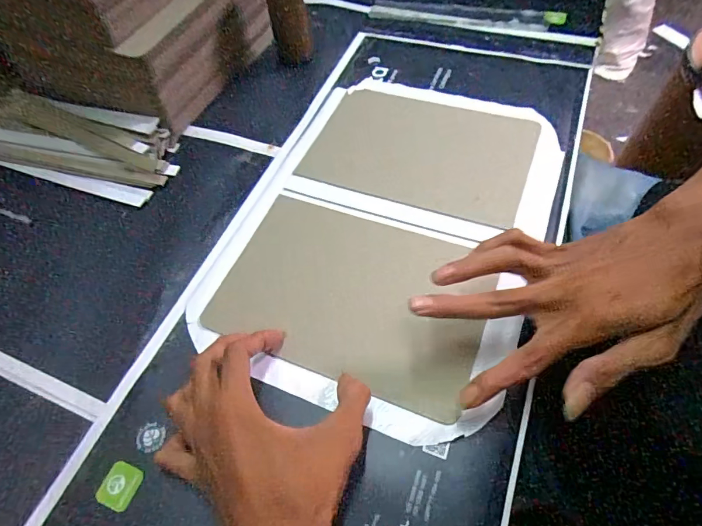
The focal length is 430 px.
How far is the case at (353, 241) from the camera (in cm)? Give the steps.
Opposite edges: (411, 86), (330, 410)
Real size ≈ 30.6 cm
Size in the image = √((411 − 330)² + (410 − 86)²) = 334 px
Depth = focal length × real size ÷ size in the image = 430 × 30.6 ÷ 334 = 39.4 cm
